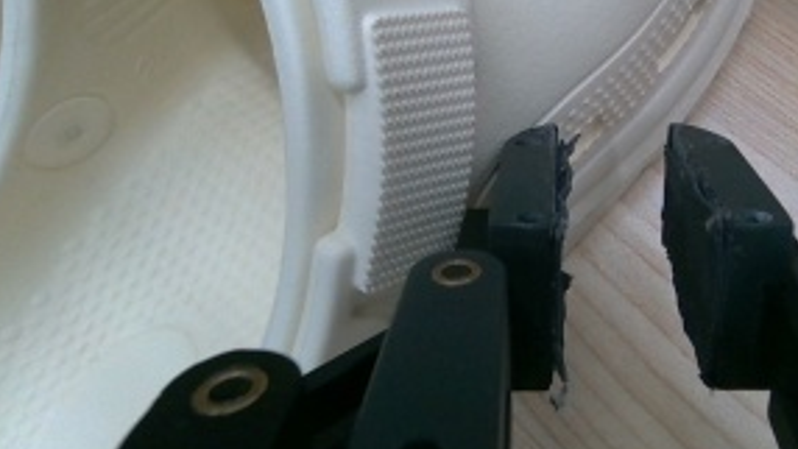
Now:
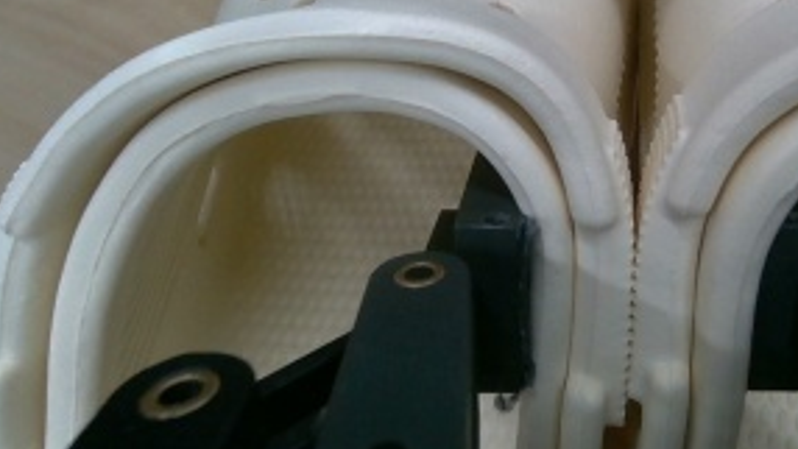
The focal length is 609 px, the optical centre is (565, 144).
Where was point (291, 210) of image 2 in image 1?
out of view
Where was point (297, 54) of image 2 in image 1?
out of view
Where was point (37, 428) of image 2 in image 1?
out of view
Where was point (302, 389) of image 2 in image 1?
on the gripper
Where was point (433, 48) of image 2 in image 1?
out of view
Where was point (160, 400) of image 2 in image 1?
on the gripper
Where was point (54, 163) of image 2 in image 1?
out of view
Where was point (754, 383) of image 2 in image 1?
on the gripper
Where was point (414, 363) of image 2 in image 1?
on the gripper
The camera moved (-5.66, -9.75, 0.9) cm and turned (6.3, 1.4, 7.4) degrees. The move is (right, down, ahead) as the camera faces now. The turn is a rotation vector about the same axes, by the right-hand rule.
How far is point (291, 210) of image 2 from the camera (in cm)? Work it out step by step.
In image 1: out of view, so can't triangulate
Depth ≈ 17.0 cm
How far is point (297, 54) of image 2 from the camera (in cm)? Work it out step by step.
In image 1: out of view, so can't triangulate
Depth ≈ 7.1 cm
